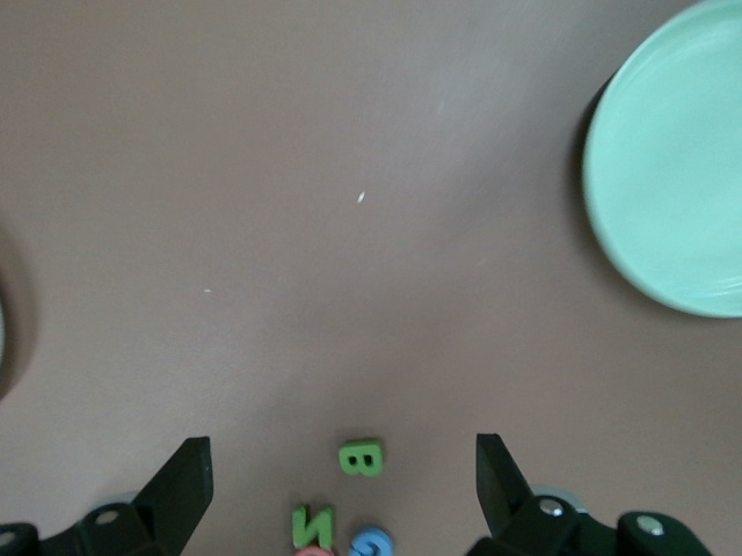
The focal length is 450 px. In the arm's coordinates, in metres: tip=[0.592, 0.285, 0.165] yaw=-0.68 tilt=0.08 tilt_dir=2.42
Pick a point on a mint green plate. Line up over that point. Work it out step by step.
Mint green plate: pixel (663, 147)
Going straight down, the gripper lands at: (376, 334)
Offset right in the picture: about 0.199 m
Offset up in the picture: about 0.131 m
Picture right, in the arm's axes = (cos(yaw), sin(yaw)) = (cos(-0.68), sin(-0.68)) = (0.778, -0.629)
Picture up, in the arm's axes = (-sin(yaw), cos(yaw)) = (0.629, 0.778)
Move = offset right * picture right + offset up * picture up = 0.199 * (0.778, -0.629) + 0.131 * (0.629, 0.778) = (0.237, -0.023) m
Goal = tip + move = (0.592, 0.285) + (0.237, -0.023) = (0.829, 0.262) m
Length of the move = sqrt(0.237^2 + (-0.023)^2) = 0.238 m
Lined up before the move (within 0.02 m)? 0.238 >= 0.02, so no
